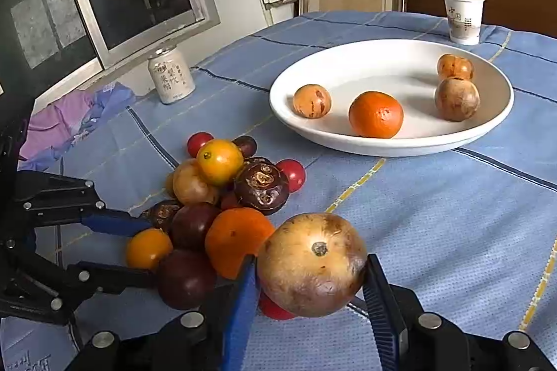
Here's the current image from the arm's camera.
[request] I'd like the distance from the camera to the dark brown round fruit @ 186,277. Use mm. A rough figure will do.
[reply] Approx. 170 mm.
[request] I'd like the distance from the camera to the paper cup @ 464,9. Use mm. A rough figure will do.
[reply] Approx. 400 mm.
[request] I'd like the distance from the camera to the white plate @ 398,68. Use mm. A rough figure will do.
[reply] Approx. 376 mm.
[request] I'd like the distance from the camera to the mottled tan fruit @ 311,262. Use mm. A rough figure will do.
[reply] Approx. 108 mm.
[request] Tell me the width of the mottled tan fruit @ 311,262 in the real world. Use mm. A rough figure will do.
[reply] Approx. 39 mm.
